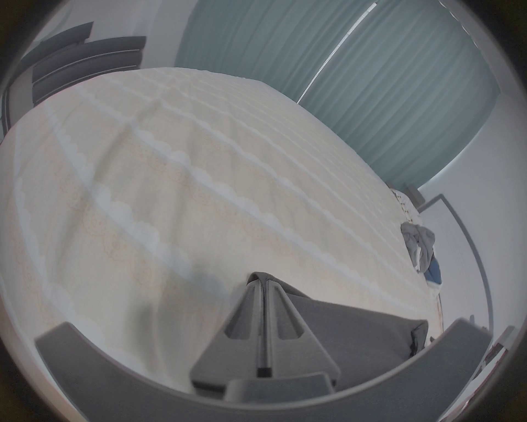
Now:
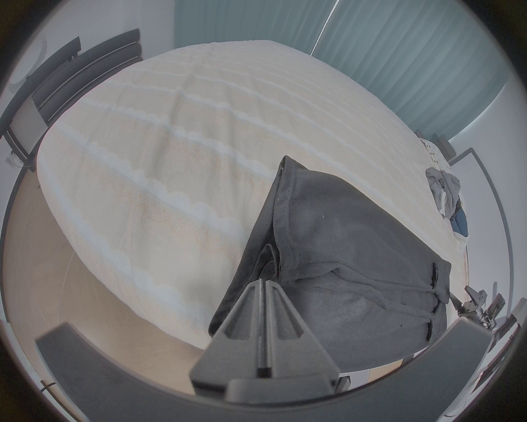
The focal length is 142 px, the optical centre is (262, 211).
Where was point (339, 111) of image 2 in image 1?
[325, 172]
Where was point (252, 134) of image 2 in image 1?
[211, 216]
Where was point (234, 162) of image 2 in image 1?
[173, 275]
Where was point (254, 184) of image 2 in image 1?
[203, 318]
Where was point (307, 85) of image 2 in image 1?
[294, 137]
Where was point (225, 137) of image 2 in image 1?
[166, 221]
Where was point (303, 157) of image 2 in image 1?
[284, 255]
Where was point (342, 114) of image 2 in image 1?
[329, 176]
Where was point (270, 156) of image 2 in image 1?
[234, 260]
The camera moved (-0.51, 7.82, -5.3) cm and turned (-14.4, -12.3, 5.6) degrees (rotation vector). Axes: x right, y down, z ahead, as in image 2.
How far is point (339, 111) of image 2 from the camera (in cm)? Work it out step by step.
Same point in image 1: (325, 172)
Lens distortion: too large to triangulate
Estimated depth ~ 28.1 cm
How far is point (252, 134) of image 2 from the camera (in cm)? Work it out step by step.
Same point in image 1: (211, 216)
Lens distortion: too large to triangulate
Estimated depth ~ 17.4 cm
